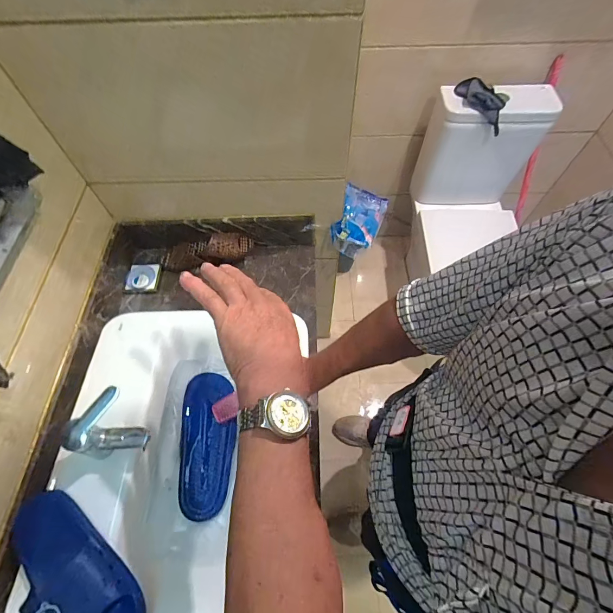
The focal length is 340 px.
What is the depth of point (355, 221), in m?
0.920
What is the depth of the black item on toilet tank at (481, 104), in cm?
103.3
